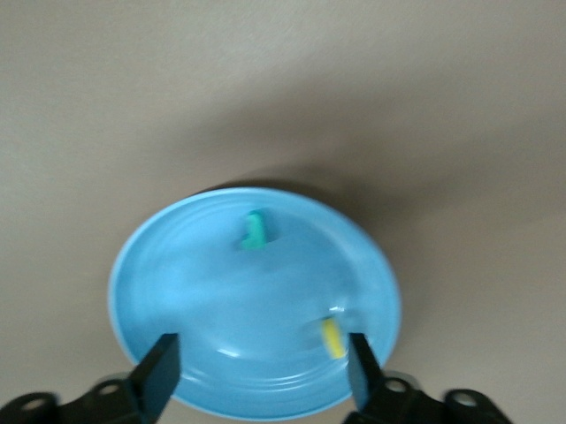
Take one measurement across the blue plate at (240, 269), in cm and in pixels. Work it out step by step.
Actual size ≈ 19.2 cm
Opposite edges: (109, 303), (399, 303)
Size in the image = 399 - 109 = 290 px
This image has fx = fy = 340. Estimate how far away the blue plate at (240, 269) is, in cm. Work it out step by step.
Distance from the camera = focal length * actual size / size in the image = 340 * 19.2 / 290 = 22.5 cm
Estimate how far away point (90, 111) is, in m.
0.205
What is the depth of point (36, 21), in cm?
18.6
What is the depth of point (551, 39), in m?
0.185
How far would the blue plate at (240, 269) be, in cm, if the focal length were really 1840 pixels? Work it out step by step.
Distance from the camera = focal length * actual size / size in the image = 1840 * 19.2 / 290 = 121.8 cm
